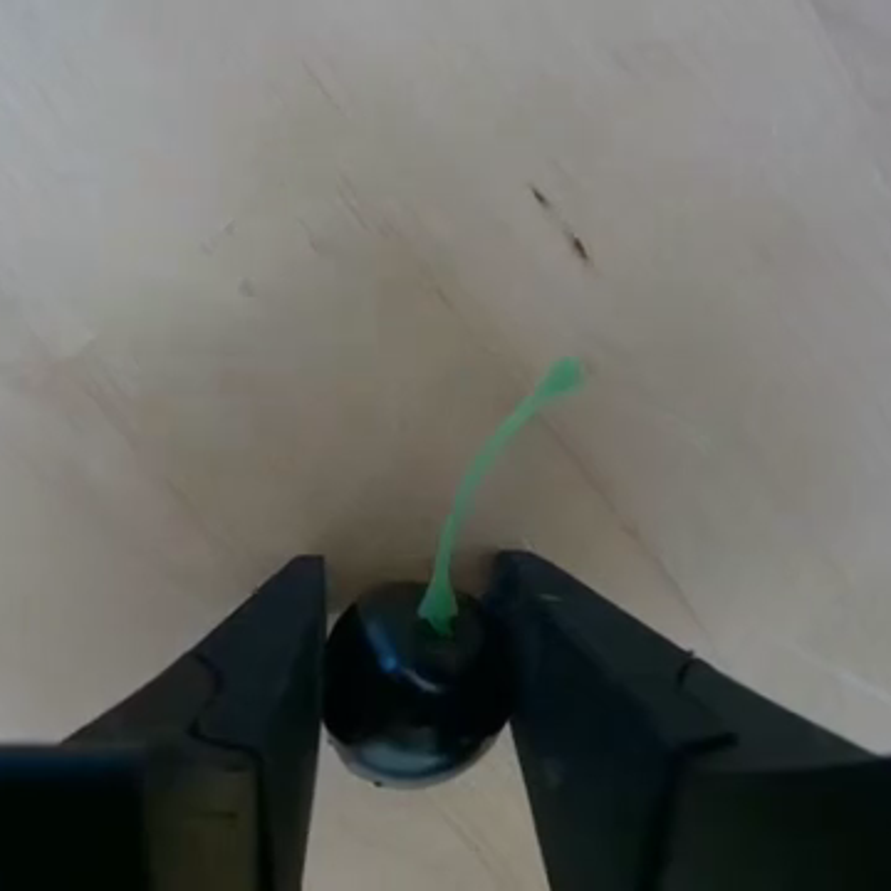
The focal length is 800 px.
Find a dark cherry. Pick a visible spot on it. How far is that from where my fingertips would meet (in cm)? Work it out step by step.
Where the fingertips would meet: pixel (417, 591), depth ≈ 11.0 cm
Dark cherry: pixel (407, 694), depth ≈ 8.9 cm
Ahead = object depth - fingertip depth = 8.9 - 11.0 = -2.1 cm
Right of the fingertips ≈ -0.3 cm
Down from the fingertips ≈ 0.8 cm
Total distance = √(ahead² + right² + down²) = √((-2.1)² + (-0.3)² + 0.8²) = 2.3 cm
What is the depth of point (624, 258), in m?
0.101
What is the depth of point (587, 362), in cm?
10.5
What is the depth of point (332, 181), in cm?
10.1
